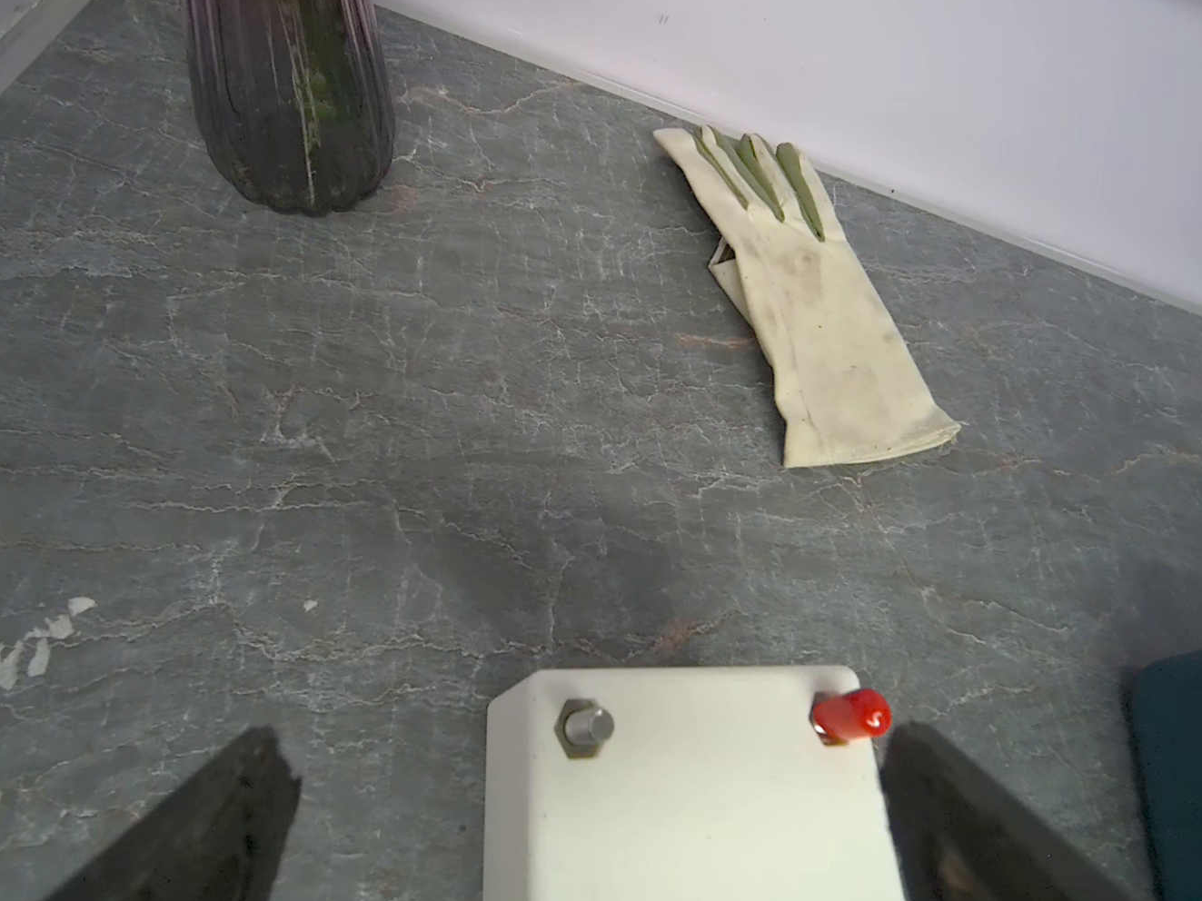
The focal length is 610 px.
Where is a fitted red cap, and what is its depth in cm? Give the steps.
Position in the image: (850, 715)
Endpoints: (811, 721), (890, 710)
Span in pixels = √((890 - 811)² + (721 - 710)²) = 80 px
Actual span ≈ 2.4 cm
Depth = focal length × actual span / span in pixels = 610 × 2.4 / 80 = 18.3 cm
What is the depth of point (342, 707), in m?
0.254
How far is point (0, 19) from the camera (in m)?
0.376
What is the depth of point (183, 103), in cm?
36.6
